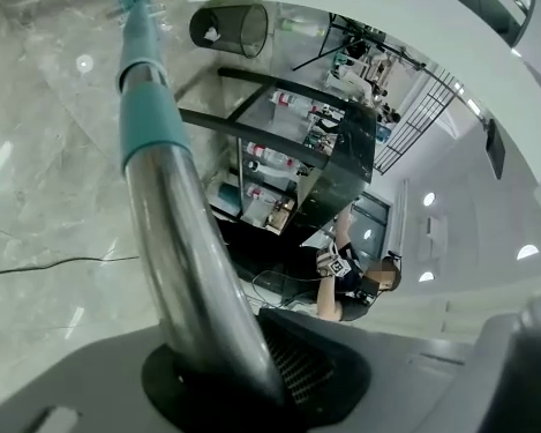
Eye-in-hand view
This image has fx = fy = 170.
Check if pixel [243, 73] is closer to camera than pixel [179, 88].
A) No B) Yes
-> A
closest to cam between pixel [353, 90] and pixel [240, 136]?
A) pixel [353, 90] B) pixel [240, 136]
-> B
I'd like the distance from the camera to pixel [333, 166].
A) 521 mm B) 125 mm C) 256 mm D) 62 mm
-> A
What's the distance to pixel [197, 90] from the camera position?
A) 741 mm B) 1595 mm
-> A
